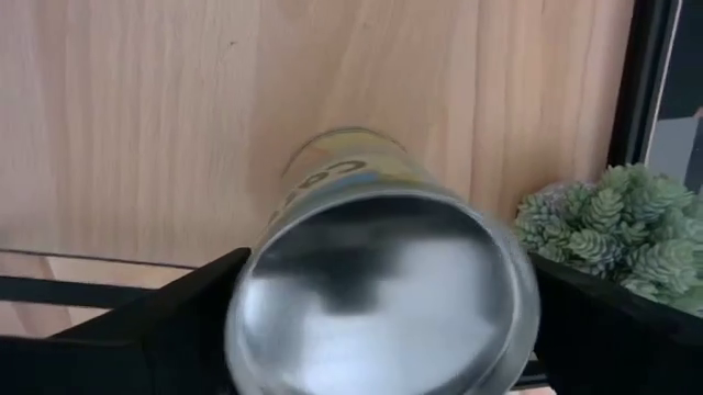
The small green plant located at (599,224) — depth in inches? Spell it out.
ten inches
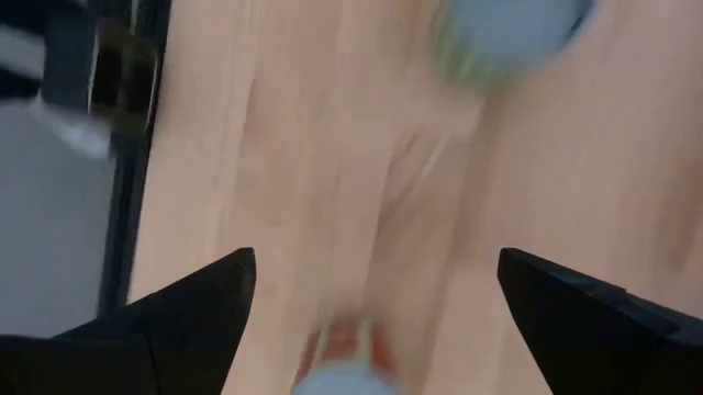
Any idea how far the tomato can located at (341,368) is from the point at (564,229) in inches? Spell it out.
six inches
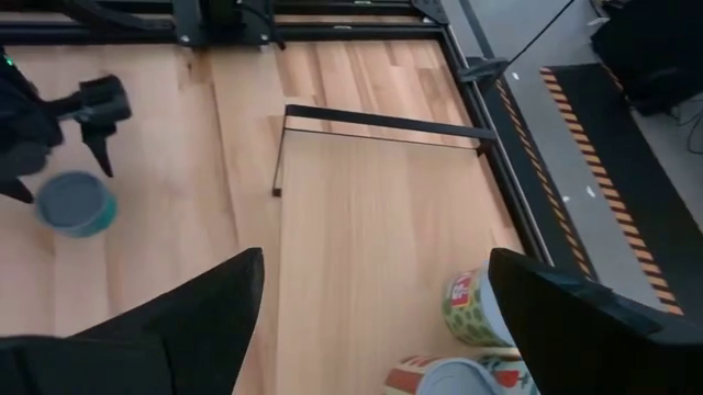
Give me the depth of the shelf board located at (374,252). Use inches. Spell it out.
twelve inches
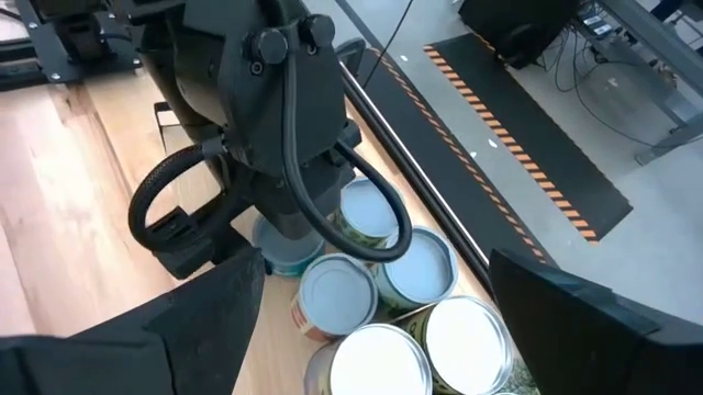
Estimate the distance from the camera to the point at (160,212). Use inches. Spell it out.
nineteen inches
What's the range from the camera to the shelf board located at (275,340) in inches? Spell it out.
seventeen inches
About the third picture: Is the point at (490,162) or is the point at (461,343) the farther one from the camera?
the point at (490,162)
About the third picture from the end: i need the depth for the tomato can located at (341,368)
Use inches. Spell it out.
seven inches
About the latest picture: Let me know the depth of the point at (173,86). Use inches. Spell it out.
eight inches
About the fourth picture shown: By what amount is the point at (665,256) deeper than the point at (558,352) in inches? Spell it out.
seventy-two inches
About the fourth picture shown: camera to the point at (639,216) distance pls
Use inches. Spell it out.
seventy-nine inches
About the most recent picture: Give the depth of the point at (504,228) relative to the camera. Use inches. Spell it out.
sixty-seven inches
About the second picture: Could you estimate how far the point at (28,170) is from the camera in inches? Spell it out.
nine inches
